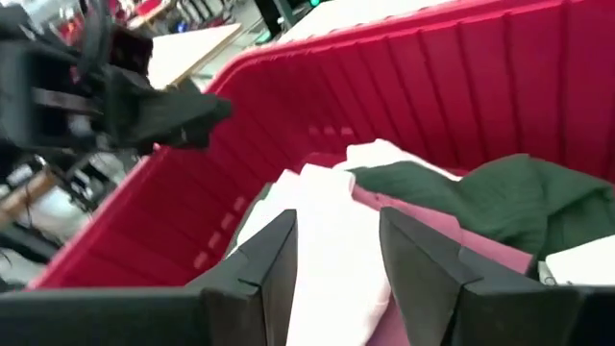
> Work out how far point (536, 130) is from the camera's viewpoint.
27 cm
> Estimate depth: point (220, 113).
26 cm
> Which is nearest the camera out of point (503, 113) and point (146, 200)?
Point (503, 113)
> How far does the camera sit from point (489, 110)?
28 cm
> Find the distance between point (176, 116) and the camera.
25 cm
